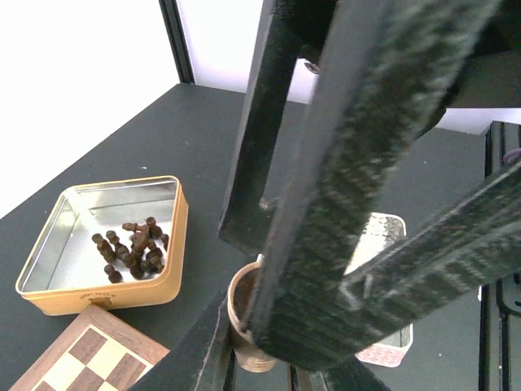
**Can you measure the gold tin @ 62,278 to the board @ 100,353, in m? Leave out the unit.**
0.148

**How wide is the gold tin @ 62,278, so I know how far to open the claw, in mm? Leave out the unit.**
194

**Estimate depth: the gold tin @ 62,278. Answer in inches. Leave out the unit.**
17.1

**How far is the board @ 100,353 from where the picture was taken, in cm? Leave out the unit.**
34.0

